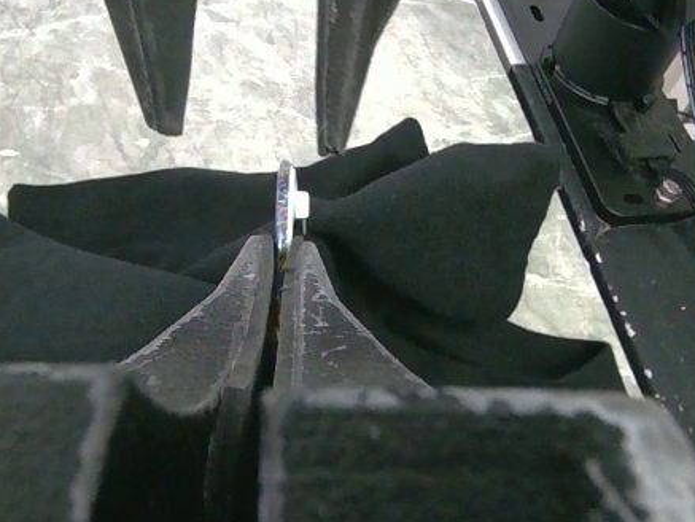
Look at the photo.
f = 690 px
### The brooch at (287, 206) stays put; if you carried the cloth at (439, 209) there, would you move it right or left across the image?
left

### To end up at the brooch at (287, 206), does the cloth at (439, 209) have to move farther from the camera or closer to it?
closer

